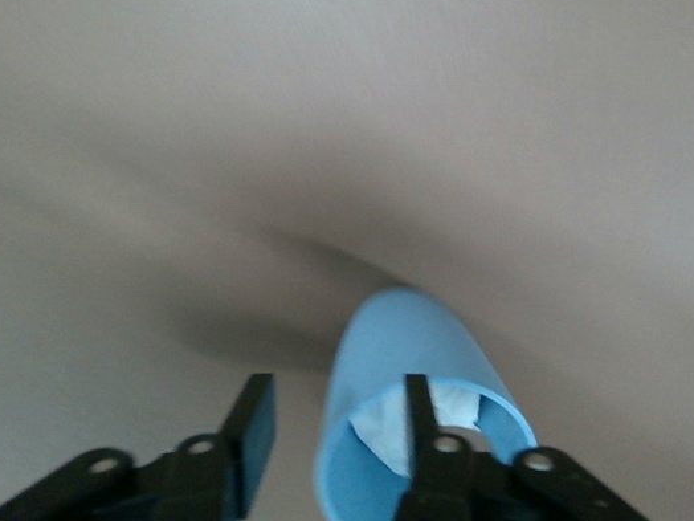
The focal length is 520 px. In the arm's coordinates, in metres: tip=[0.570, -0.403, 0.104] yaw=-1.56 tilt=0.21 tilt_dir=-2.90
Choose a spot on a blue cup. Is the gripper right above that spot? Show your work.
Blue cup: pixel (401, 334)
Going straight down, the gripper lands at: (339, 266)
Offset right in the image ~ 0.026 m
Offset up in the image ~ -0.004 m
Image right, in the arm's axes = (cos(yaw), sin(yaw)) = (cos(-1.56), sin(-1.56)) = (0.011, -1.000)
Image up, in the arm's axes = (-sin(yaw), cos(yaw)) = (1.000, 0.011)
Move = offset right * image right + offset up * image up = 0.026 * (0.011, -1.000) + (-0.004) * (1.000, 0.011) = (-0.004, -0.026) m
New position = tip + move = (0.570, -0.403) + (-0.004, -0.026) = (0.566, -0.429) m
Distance to move = sqrt((-0.004)**2 + (-0.026)**2) = 0.026 m
Lined up (within 0.02 m)? 0.026 >= 0.02, so no
